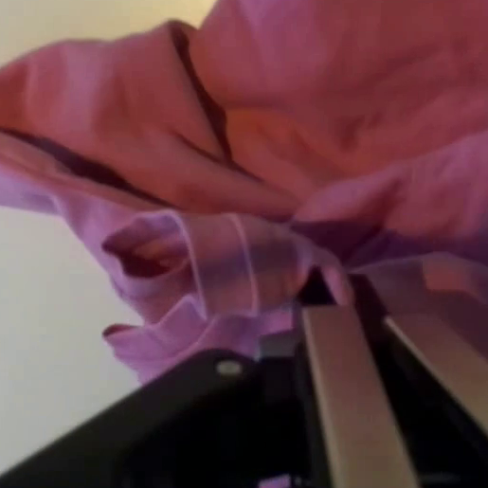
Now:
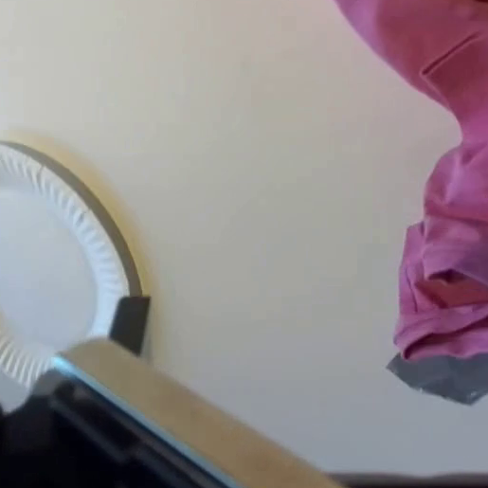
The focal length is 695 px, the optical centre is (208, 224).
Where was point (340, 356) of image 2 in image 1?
out of view
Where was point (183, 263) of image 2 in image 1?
out of view
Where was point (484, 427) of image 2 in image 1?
out of view
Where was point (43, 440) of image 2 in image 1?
on the gripper
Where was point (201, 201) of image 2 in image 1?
out of view
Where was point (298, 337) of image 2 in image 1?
out of view
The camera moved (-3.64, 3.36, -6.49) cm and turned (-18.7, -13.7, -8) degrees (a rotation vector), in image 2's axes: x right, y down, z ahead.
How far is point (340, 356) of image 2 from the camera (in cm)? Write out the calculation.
In image 1: out of view, so can't triangulate
Depth ≈ 43.5 cm
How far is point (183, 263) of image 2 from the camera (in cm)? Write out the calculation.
In image 1: out of view, so can't triangulate
Depth ≈ 48.2 cm
